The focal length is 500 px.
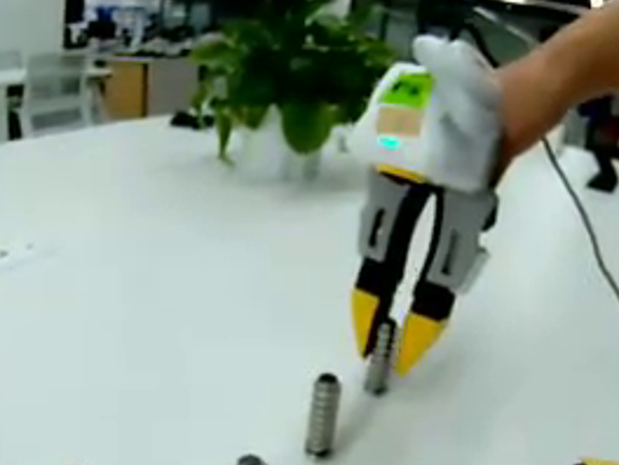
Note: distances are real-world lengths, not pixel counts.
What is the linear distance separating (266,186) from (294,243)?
8.83 inches

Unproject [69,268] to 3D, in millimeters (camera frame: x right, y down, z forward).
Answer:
(-247, 36, 469)

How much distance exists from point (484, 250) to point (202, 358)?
21.8 centimetres

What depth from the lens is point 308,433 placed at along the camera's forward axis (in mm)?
279

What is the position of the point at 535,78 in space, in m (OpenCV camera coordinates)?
(0.142, -0.098, 0.281)

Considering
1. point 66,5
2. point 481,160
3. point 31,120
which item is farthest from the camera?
point 66,5

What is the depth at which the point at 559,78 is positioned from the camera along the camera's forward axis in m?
0.28

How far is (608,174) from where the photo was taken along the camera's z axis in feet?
3.59

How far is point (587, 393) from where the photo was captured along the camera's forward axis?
1.140ft

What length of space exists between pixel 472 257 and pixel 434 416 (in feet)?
0.39

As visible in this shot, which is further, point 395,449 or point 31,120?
point 31,120

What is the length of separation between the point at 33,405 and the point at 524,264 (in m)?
0.55

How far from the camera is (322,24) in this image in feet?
2.36

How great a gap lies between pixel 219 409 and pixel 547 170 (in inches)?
44.26

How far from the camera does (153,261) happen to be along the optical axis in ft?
1.67

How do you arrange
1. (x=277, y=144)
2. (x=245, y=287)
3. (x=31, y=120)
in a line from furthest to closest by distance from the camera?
1. (x=31, y=120)
2. (x=277, y=144)
3. (x=245, y=287)

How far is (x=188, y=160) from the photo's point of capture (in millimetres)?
899

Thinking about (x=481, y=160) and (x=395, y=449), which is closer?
(x=481, y=160)

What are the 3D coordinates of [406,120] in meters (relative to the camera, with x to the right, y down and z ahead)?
(0.049, -0.056, 0.243)

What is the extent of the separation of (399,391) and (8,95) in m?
3.04

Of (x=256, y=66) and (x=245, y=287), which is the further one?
(x=256, y=66)

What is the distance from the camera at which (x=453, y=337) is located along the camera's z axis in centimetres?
42.2

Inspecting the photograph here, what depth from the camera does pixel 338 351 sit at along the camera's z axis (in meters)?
0.39
